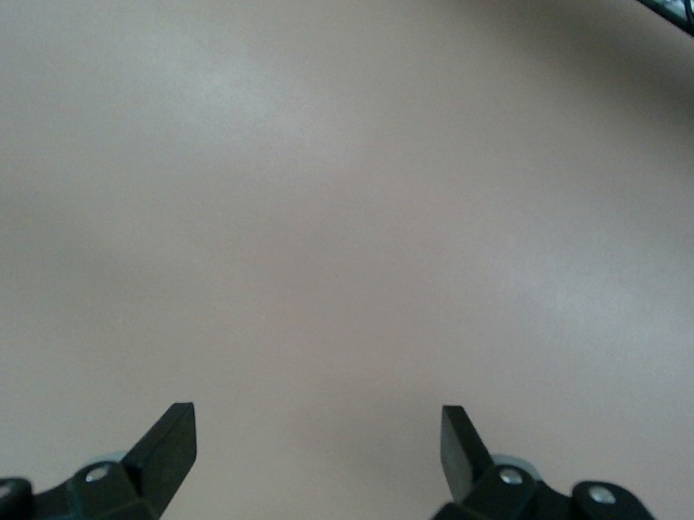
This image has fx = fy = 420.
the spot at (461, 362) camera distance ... 50.3cm
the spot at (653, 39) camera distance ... 47.8cm
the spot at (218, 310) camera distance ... 49.8cm
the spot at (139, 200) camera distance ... 48.9cm
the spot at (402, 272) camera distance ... 49.6cm
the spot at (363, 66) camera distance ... 47.9cm
